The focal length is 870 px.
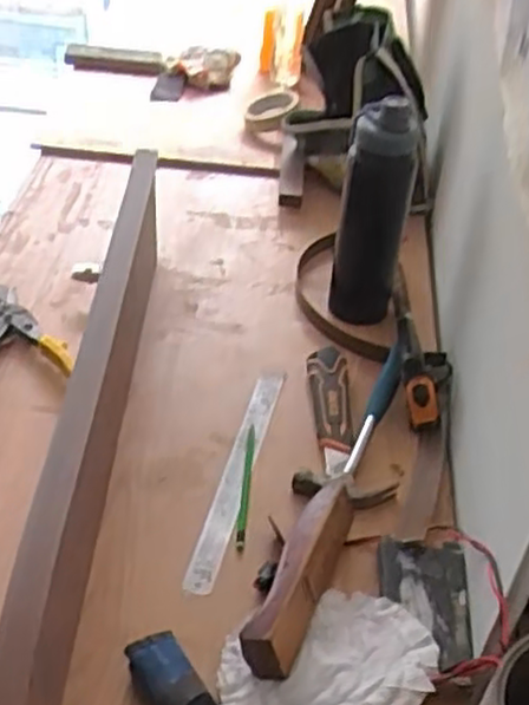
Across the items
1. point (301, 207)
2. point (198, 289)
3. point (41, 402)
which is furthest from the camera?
point (301, 207)

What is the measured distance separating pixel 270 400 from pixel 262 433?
54 mm

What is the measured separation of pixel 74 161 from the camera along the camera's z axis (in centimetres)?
141.7

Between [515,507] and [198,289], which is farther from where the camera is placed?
[198,289]

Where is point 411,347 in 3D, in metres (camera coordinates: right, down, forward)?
(0.163, -0.004, 0.978)

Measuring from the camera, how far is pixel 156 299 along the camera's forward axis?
112.5cm

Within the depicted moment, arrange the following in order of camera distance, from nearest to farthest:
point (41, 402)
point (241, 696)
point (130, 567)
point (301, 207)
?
point (241, 696)
point (130, 567)
point (41, 402)
point (301, 207)

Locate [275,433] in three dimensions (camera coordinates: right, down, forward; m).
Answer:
(0.012, 0.088, 0.938)

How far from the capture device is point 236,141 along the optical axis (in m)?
1.518

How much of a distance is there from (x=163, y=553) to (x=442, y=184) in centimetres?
79.0

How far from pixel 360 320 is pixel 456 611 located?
47.8cm

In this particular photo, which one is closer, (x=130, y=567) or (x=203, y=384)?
(x=130, y=567)

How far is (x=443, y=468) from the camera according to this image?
0.907 m

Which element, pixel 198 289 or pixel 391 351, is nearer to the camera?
pixel 391 351

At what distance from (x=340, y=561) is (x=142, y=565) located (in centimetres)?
19.0

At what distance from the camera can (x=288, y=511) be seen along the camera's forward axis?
0.857 m

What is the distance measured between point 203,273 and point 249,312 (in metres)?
0.110

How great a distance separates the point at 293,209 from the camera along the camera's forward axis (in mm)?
1340

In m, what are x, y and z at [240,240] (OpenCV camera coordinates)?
(-0.035, -0.159, 1.277)

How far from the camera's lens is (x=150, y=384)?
99.9 cm

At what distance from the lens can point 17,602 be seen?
0.581 m

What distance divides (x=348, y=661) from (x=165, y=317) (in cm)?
53.1

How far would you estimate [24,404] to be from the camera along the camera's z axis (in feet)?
3.182
